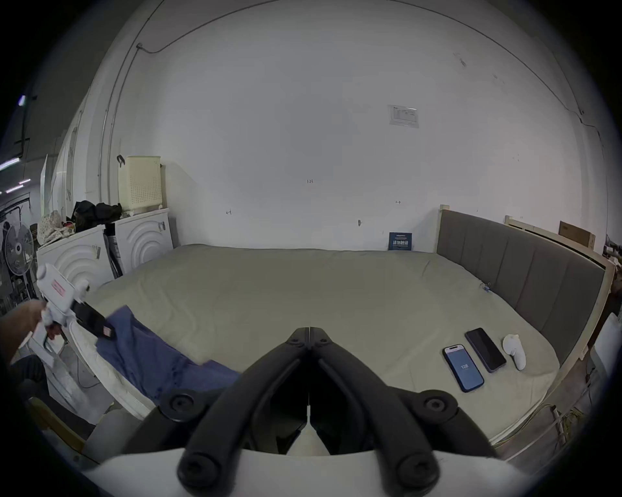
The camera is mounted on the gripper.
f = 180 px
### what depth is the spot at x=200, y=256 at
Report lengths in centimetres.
It's roughly 109.8 cm from the lens.

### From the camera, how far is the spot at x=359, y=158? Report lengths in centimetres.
I'd estimate 110.9 cm.

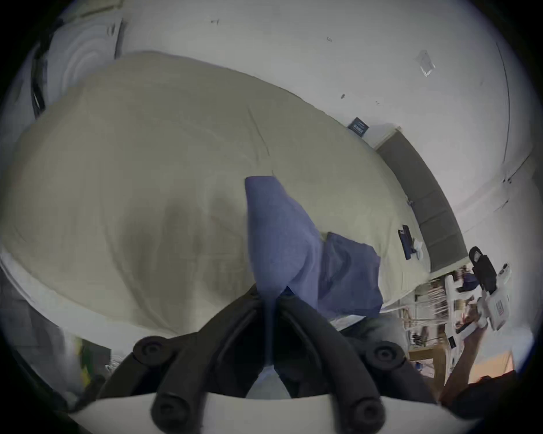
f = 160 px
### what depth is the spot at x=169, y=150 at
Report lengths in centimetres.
It's roughly 25.3 cm from the lens.

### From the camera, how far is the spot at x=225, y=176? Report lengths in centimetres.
I'd estimate 29.0 cm.

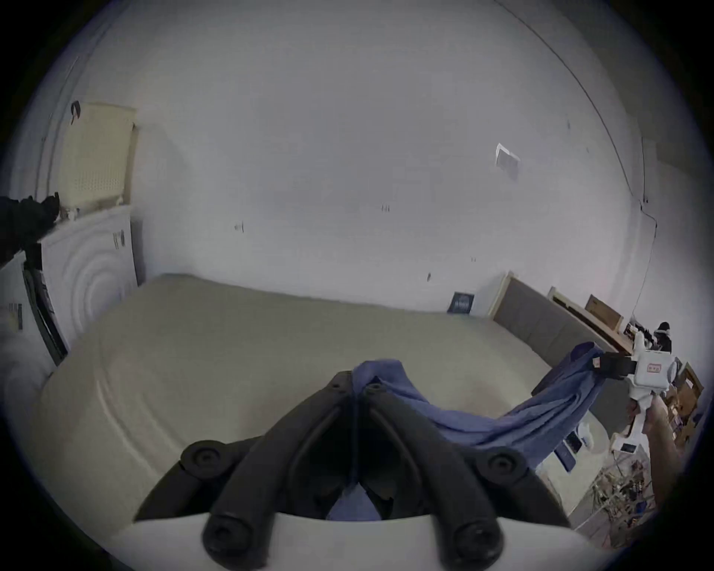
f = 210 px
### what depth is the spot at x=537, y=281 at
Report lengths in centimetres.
It's roughly 132.0 cm from the lens.

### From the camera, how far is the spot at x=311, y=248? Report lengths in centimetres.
I'd estimate 93.4 cm.

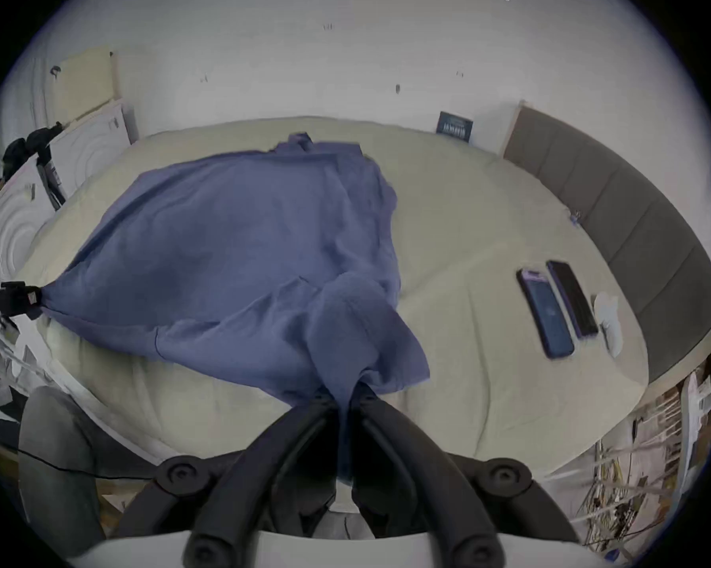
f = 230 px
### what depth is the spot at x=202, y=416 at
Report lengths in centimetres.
It's roughly 15.0 cm from the lens.

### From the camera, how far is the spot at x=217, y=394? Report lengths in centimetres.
I'd estimate 16.4 cm.

